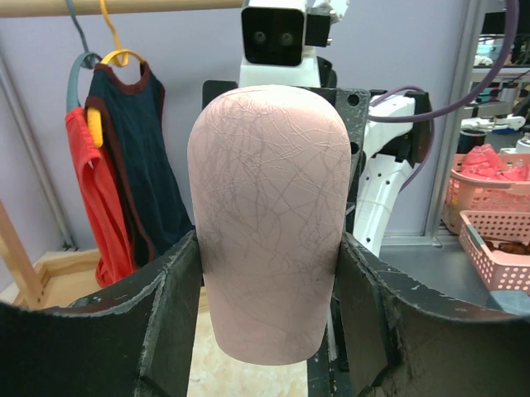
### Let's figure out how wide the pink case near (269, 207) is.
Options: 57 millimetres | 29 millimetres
57 millimetres

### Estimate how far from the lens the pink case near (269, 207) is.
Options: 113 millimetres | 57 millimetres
113 millimetres

